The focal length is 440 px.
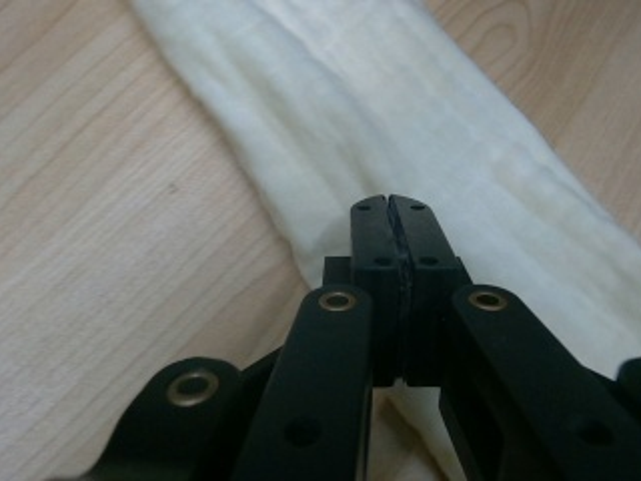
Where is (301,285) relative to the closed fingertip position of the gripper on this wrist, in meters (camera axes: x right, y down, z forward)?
(-0.024, 0.009, 0.000)

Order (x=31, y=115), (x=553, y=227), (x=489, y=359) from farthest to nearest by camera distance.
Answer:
(x=31, y=115)
(x=553, y=227)
(x=489, y=359)

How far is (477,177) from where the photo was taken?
110mm

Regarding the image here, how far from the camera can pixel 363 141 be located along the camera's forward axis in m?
0.109

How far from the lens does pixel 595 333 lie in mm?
95

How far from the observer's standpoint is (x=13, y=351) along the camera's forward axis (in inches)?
4.06

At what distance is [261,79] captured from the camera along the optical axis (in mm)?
127

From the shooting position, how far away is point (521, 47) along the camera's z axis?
0.141 meters

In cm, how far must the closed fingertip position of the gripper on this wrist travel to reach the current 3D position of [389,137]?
2.9

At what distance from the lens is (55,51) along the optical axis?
13.1 centimetres

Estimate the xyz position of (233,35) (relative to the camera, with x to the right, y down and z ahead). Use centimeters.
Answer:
(-2.6, -6.1, 13.1)

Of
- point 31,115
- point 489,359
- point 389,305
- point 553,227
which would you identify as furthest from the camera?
point 31,115

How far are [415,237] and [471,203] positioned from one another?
2.8cm

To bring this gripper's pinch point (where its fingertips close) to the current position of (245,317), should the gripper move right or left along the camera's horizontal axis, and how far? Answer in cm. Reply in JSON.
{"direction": "left", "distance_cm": 3.7}

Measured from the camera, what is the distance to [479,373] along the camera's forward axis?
6.2 centimetres

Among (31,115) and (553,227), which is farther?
(31,115)

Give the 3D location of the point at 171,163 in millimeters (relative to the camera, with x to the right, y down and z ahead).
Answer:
(-40, -21, 121)

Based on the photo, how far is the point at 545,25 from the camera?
0.145 m

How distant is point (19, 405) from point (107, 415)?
19mm

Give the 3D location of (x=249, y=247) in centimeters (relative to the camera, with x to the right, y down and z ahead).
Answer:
(-1.8, 0.2, 11.3)

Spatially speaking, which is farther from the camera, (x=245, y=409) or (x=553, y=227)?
(x=553, y=227)

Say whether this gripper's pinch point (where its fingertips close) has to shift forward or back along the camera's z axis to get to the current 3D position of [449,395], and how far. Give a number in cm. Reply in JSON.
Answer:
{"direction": "back", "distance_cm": 3.5}

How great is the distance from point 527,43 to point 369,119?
0.239 feet

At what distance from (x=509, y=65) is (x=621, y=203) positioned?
56mm

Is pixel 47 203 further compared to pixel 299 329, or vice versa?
pixel 47 203

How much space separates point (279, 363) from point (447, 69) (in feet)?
0.370

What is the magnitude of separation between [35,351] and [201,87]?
0.079 metres
